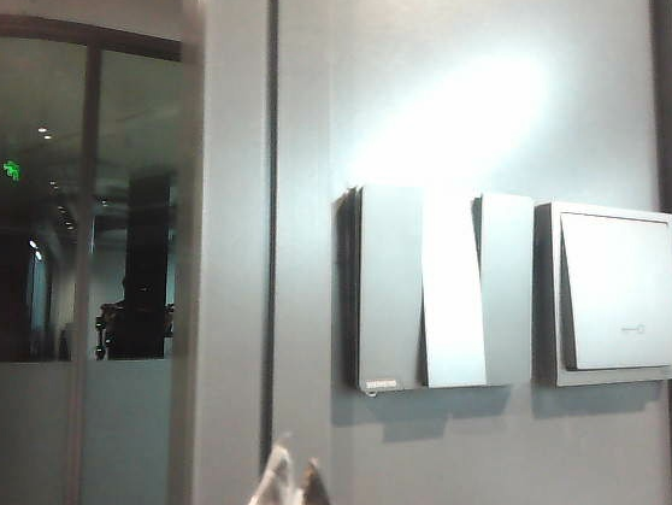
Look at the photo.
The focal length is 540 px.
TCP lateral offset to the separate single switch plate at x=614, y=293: Right by 0.14 meters
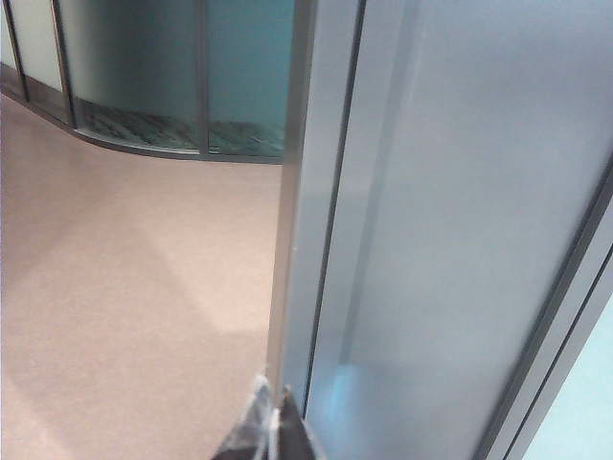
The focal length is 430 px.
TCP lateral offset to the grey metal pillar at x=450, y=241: Right by 0.12 meters
